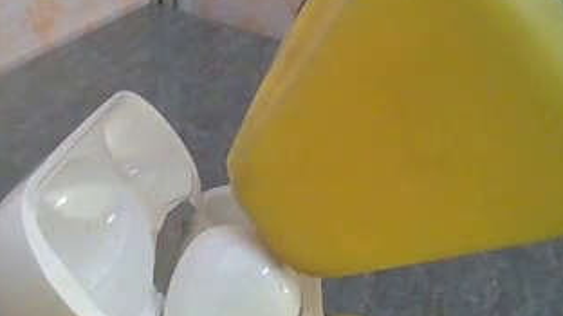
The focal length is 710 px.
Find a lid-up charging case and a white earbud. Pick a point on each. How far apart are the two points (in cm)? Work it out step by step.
Lid-up charging case: at (69, 241), depth ≈ 7.5 cm
White earbud: at (233, 298), depth ≈ 7.5 cm
Difference in the image plane ≈ 1.8 cm
Depth difference = 7.5 - 7.5 = 0.0 cm
Distance = sqrt(difference in the image plane^2 + depth difference^2) = sqrt(1.8^2 + 0.0^2) = 1.8 cm
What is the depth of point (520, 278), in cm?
50.4
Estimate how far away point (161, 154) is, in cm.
11.5
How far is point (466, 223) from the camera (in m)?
0.06
